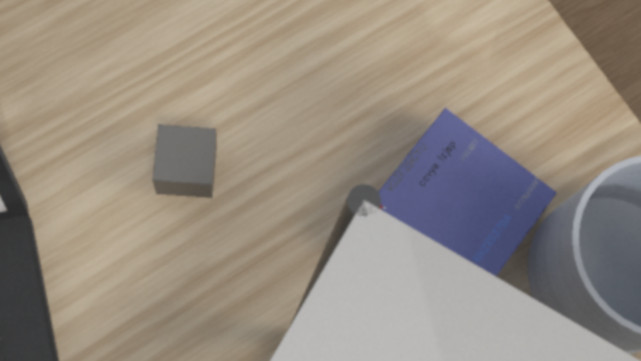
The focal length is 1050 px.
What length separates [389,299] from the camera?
0.253 metres

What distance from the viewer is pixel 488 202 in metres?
0.548

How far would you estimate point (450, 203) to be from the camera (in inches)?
21.48

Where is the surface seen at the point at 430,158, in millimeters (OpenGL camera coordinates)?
(58, 11, -551)

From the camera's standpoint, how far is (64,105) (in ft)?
1.870

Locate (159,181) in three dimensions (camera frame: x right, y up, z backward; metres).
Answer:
(-0.081, 0.000, -0.534)

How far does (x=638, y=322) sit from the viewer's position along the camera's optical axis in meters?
0.562

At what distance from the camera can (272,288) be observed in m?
0.554

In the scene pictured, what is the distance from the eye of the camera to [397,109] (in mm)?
585

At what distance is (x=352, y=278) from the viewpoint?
0.253 meters

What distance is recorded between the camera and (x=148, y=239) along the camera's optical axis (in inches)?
21.87
